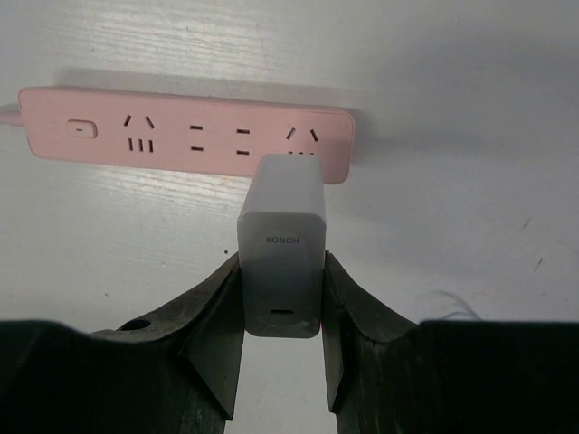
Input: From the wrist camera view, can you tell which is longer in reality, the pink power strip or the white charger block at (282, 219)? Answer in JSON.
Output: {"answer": "pink power strip"}
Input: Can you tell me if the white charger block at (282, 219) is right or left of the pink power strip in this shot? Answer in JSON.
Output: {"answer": "right"}
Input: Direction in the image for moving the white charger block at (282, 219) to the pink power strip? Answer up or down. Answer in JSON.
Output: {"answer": "up"}
